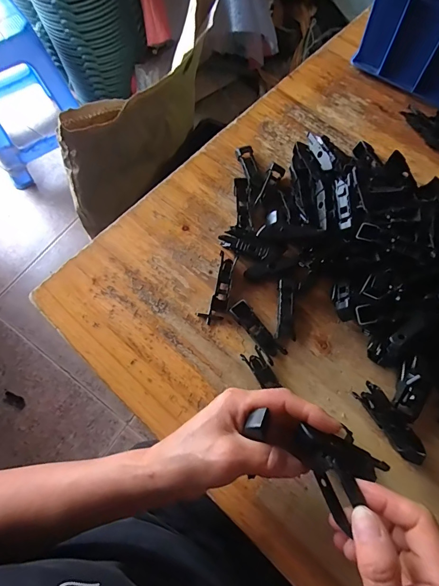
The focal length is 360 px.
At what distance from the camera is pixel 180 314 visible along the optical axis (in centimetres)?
36.9

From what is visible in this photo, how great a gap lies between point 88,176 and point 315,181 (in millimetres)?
549

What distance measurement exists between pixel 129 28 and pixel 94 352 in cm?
111.4

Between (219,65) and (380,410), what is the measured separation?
1.297 metres

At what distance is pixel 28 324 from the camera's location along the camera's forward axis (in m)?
1.156

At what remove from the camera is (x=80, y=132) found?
0.615 meters

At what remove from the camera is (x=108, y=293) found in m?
0.377

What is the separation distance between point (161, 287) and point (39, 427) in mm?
896

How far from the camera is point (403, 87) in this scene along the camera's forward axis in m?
0.461

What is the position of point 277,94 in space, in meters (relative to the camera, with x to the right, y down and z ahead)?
(0.077, -0.262, 0.472)

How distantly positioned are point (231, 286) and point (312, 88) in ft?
0.994

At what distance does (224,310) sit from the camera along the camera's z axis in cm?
36.6

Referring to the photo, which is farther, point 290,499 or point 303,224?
point 303,224

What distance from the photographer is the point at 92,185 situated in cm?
80.7

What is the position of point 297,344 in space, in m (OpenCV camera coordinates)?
(0.078, 0.052, 0.356)

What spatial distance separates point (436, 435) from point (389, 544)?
16.1cm

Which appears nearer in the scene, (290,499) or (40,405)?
(290,499)

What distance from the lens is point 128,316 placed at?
0.368 metres

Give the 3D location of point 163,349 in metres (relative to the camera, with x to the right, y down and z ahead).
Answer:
(-0.056, 0.056, 0.356)

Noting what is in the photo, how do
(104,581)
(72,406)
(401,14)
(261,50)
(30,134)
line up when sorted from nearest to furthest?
(104,581), (401,14), (72,406), (261,50), (30,134)

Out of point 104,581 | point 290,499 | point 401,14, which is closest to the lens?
point 104,581

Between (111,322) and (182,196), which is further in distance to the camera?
(182,196)

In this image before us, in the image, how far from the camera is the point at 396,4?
0.397 metres
